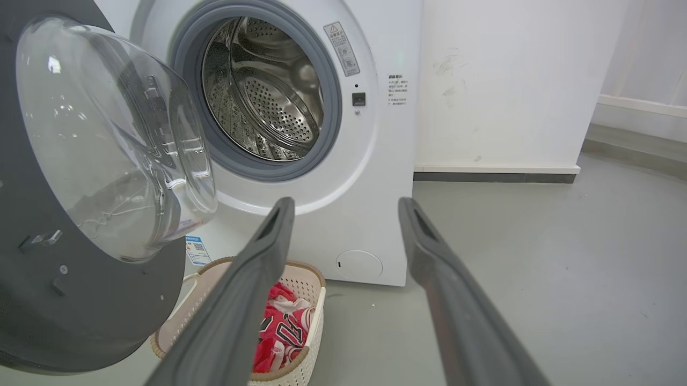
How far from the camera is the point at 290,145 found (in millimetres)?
936

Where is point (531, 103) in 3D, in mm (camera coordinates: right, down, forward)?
(663, -291, 910)

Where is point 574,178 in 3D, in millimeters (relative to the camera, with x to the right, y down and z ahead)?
(913, -33, 1016)

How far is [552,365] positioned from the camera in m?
0.49

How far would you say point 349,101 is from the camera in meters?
0.46

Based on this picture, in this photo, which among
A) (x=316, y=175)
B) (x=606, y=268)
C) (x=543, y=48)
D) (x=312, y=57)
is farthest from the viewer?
(x=543, y=48)

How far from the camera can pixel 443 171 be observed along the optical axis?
3.585ft

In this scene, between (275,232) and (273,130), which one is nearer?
(275,232)

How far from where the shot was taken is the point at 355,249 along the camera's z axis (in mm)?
611

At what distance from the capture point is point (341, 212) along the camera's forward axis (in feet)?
1.84

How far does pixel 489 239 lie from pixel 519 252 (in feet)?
0.28

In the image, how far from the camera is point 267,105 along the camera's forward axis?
88.3cm

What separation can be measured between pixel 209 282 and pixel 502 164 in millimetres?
1072

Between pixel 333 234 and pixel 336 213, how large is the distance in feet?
0.20

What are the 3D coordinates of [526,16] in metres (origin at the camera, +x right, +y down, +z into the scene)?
(0.569, -0.524, 0.793)

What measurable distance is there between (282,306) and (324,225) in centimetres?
20.8

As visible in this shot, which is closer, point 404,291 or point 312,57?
point 312,57

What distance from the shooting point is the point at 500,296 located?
634mm

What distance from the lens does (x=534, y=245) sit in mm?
766

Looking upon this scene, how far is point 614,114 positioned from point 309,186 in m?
1.66

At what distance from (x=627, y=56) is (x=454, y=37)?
1.01 metres

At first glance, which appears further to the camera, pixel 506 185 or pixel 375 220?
pixel 506 185

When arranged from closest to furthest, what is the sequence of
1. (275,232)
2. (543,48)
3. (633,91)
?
(275,232), (543,48), (633,91)
